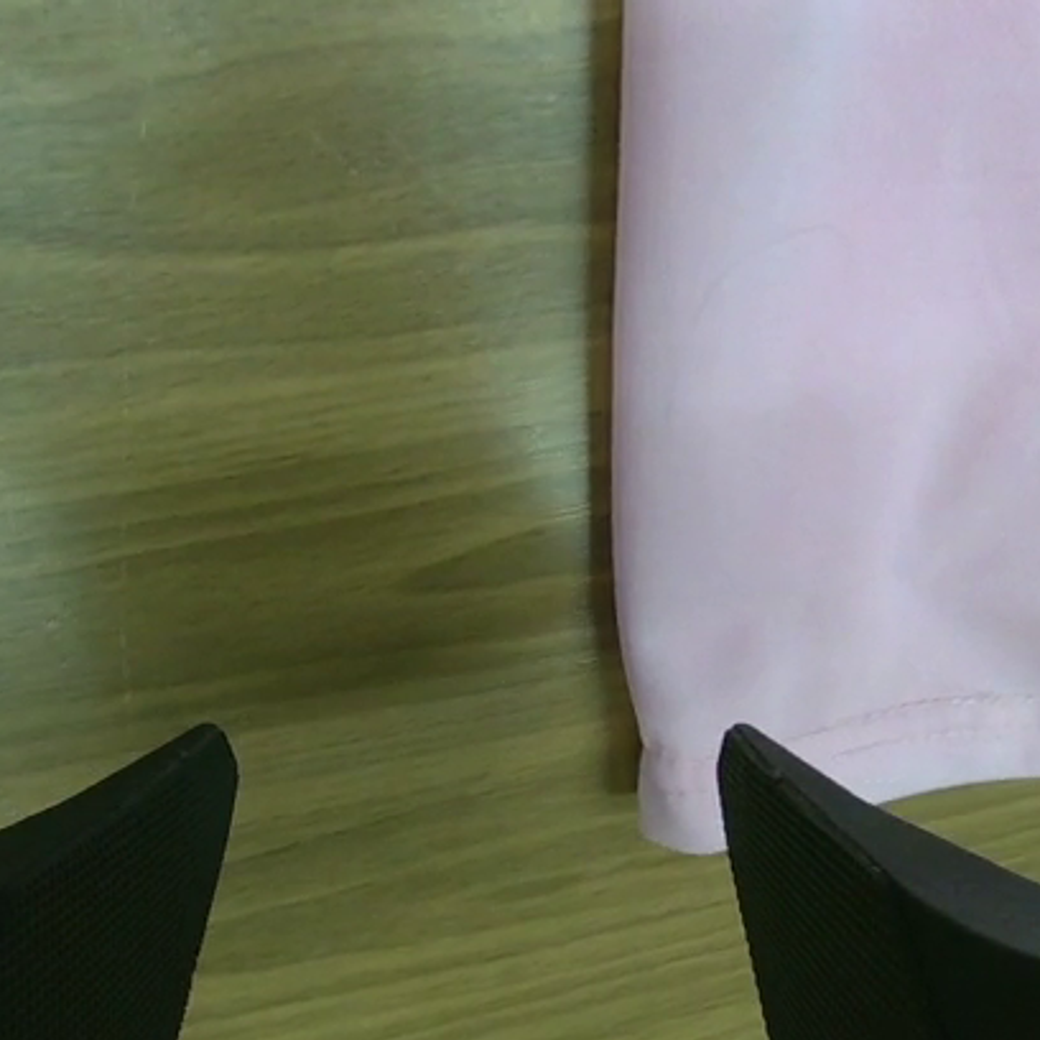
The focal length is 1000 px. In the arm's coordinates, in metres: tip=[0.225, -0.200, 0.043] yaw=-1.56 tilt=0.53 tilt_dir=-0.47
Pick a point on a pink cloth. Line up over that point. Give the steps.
Pink cloth: pixel (967, 447)
Spot straight below the gripper: (429, 661)
Gap right in the image ≈ 0.096 m
Gap up in the image ≈ 0.034 m
Image right, in the arm's axes = (cos(yaw), sin(yaw)) = (cos(-1.56), sin(-1.56)) = (0.011, -1.000)
Image up, in the arm's axes = (-sin(yaw), cos(yaw)) = (1.000, 0.011)
Move = gap right × image right + gap up × image up = 0.096 × (0.011, -1.000) + 0.034 × (1.000, 0.011) = (0.035, -0.096) m
New position = tip + move = (0.225, -0.200) + (0.035, -0.096) = (0.260, -0.296) m
Distance to move = √(0.035² + (-0.096)²) = 0.102 m
Lined up already (within 0.02 m)? 0.102 ≥ 0.02, so no
